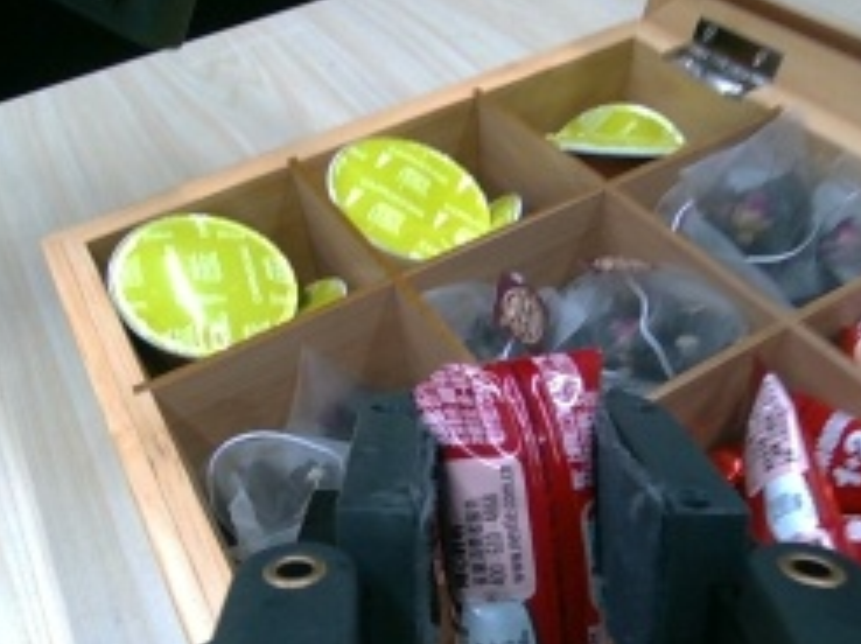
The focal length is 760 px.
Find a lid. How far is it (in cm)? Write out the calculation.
Position in the image: (201, 281)
Edge pixels: (123, 315), (272, 245)
Size in the image = √((272 - 123)² + (315 - 245)²) = 165 px
Actual size ≈ 5.1 cm
Depth = focal length · actual size / size in the image = 760 · 5.1 / 165 = 23.5 cm
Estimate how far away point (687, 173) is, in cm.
21.0
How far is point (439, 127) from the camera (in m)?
0.259
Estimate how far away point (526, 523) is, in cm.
8.4
